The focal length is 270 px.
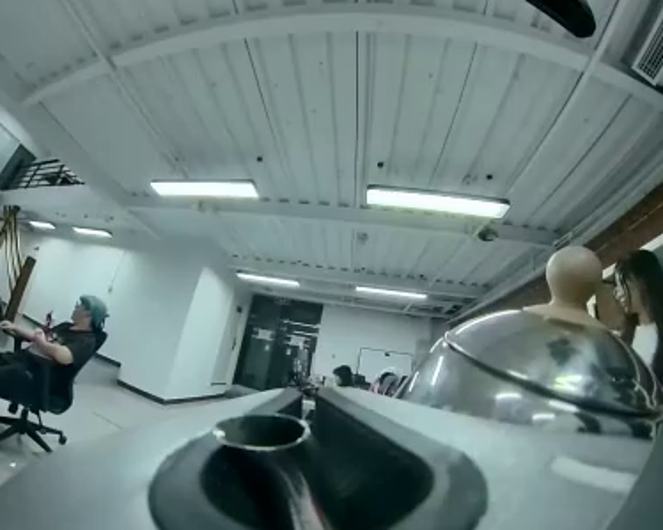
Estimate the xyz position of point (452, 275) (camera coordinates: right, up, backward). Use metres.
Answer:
(2.057, -0.184, -4.397)

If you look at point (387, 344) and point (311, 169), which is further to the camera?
point (387, 344)

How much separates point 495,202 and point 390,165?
3.087 ft

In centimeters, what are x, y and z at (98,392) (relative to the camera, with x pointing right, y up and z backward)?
(-309.2, -175.9, -266.8)

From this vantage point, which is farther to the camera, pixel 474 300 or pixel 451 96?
pixel 474 300

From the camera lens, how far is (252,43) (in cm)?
138.6

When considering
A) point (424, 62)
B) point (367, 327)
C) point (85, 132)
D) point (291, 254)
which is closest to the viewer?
point (424, 62)

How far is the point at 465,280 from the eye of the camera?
14.809 ft

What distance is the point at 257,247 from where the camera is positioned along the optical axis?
4.48 meters

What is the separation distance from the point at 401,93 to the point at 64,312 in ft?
20.78

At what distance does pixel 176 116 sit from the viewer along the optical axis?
1.98 metres

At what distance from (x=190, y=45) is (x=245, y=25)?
15.51 inches

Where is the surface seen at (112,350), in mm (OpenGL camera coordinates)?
(-3665, -1476, -3605)

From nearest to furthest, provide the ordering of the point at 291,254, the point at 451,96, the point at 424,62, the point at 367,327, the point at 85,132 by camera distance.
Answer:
the point at 424,62 < the point at 451,96 < the point at 85,132 < the point at 291,254 < the point at 367,327

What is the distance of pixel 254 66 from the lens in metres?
1.55

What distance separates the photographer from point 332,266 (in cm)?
480.0

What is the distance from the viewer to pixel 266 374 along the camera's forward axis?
4.79 m

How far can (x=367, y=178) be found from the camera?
2.53m

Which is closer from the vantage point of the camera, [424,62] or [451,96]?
[424,62]

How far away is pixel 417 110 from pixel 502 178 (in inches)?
42.26

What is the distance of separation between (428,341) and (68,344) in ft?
17.12

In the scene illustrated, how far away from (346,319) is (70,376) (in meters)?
4.44

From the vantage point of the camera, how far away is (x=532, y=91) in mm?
1393
